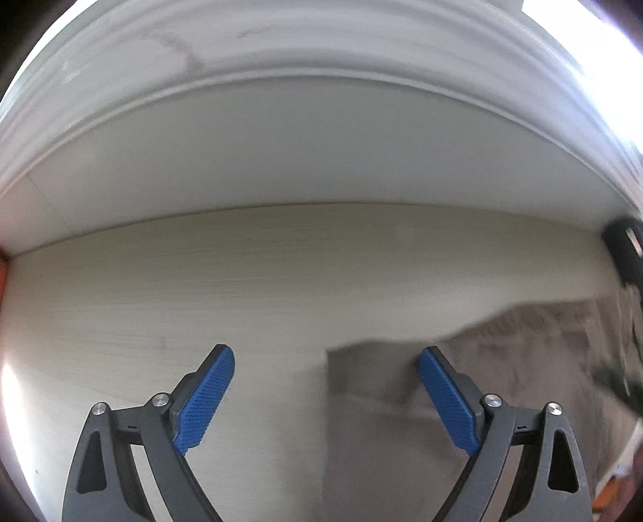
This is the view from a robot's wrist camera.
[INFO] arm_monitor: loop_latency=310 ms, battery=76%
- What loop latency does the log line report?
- The loop latency is 310 ms.
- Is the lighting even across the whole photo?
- No, the top right corner is much brighter than the rest.
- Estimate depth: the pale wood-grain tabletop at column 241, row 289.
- From where the picture was taken, the pale wood-grain tabletop at column 241, row 289 is about 5.9 in away.
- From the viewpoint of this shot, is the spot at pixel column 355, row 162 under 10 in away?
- yes
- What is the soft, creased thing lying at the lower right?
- It is a piece of cloth.
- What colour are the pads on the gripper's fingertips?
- Blue
